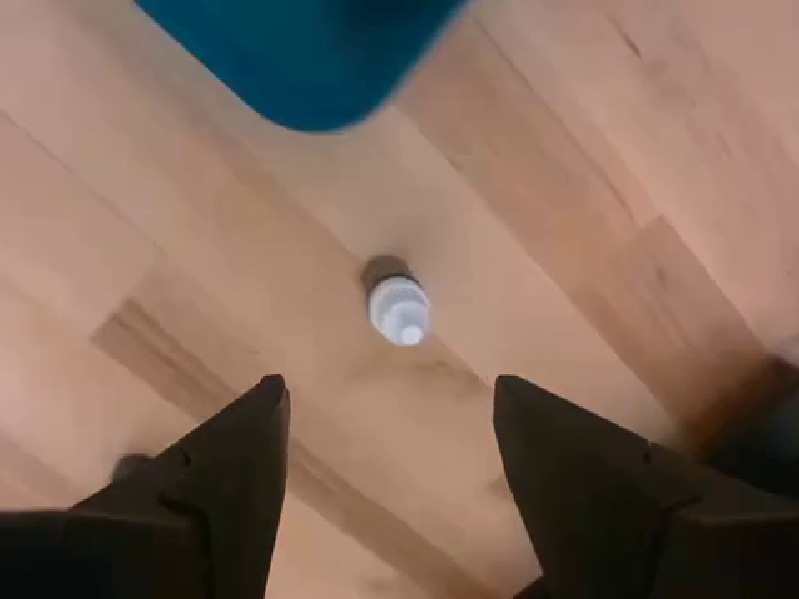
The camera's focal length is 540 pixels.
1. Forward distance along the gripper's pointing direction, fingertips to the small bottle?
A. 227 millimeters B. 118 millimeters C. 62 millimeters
C. 62 millimeters
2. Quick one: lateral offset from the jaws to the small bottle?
right 7 millimeters
